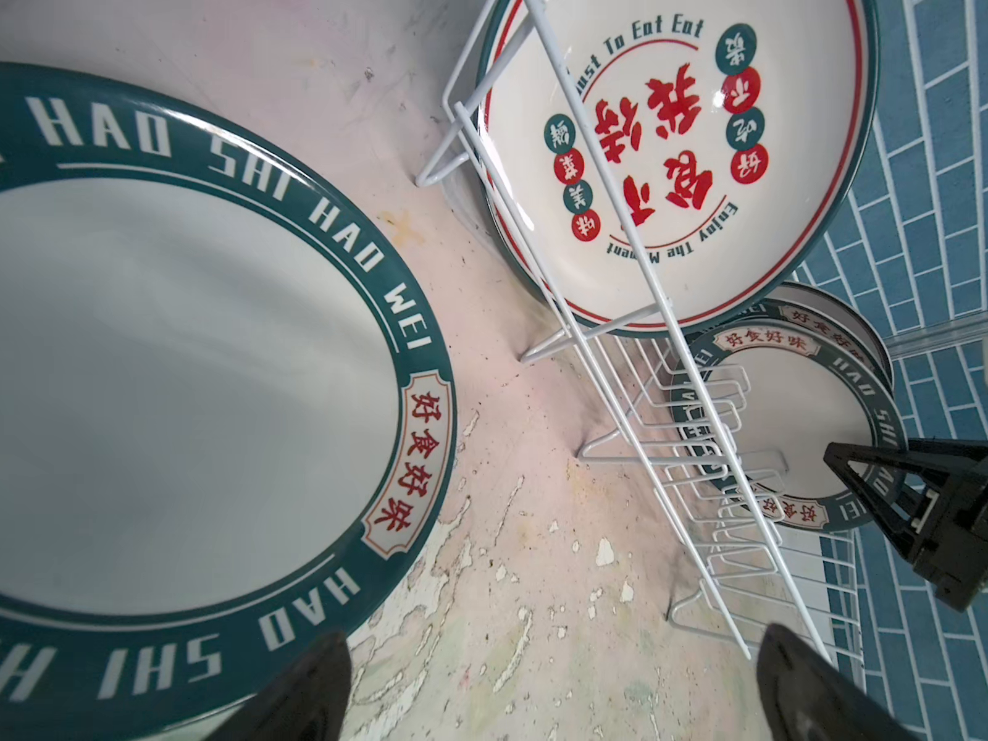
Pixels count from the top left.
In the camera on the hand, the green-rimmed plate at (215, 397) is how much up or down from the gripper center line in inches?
up by 0.9 inches
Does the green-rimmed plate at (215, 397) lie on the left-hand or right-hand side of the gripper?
left
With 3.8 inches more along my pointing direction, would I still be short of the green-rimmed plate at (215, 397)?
nope
